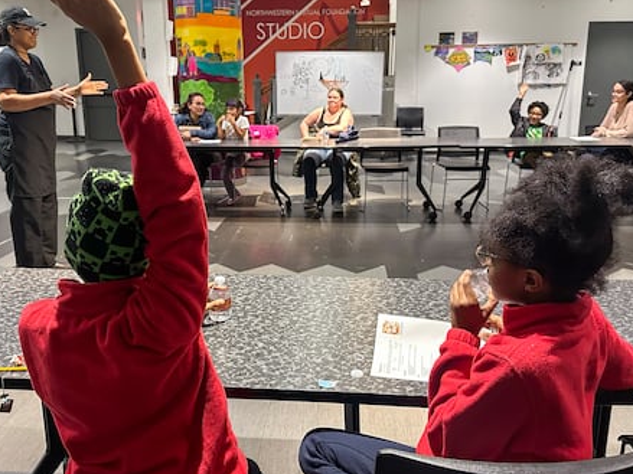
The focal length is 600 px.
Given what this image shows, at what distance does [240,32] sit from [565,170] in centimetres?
678

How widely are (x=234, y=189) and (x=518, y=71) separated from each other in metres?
5.76

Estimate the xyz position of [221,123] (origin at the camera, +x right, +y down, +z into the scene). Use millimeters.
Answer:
(-1031, -1234, 6476)

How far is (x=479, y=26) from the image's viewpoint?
32.2ft

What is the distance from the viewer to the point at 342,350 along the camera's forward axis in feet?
4.78

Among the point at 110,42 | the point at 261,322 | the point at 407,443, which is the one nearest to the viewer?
the point at 110,42

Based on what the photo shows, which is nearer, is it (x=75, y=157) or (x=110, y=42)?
(x=110, y=42)

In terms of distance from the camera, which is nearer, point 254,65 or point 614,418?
point 614,418

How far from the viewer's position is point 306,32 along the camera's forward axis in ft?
40.4

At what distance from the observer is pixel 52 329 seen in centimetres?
91

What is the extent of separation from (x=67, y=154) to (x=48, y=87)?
267 inches

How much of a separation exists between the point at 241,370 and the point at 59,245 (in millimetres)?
4117

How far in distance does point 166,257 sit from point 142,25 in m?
10.8

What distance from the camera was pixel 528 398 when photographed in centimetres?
92

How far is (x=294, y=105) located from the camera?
32.7ft

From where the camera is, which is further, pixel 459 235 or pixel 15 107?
pixel 459 235

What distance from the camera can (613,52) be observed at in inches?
386

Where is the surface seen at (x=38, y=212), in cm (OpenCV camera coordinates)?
(-170, -15, 363)

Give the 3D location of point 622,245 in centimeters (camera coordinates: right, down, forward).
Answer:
(52, 1, 103)

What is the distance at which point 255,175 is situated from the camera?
28.0 feet

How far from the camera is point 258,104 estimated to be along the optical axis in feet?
34.1

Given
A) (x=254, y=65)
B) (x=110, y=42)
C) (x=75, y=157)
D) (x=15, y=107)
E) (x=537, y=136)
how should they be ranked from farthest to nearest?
(x=254, y=65) > (x=75, y=157) > (x=537, y=136) > (x=15, y=107) > (x=110, y=42)

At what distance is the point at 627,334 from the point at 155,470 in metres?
1.19
